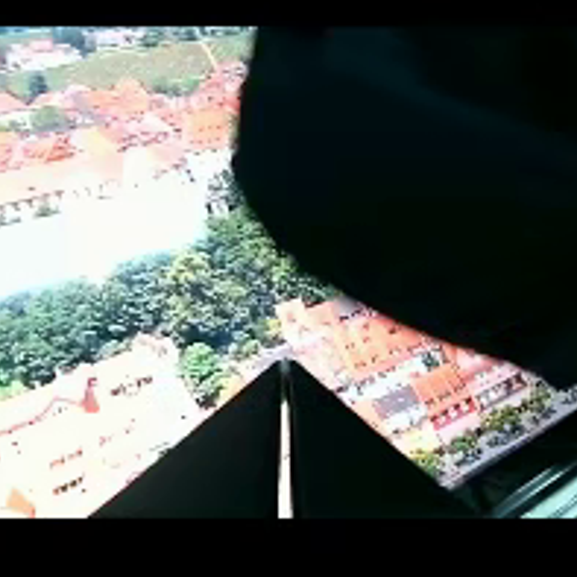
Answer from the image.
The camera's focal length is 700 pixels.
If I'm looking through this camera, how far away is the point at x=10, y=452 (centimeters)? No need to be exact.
53

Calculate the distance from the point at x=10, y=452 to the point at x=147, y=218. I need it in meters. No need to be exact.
0.24

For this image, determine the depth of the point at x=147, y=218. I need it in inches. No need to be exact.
25

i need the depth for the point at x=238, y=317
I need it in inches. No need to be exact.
26

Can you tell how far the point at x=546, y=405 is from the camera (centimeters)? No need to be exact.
79

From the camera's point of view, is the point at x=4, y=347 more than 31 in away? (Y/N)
N

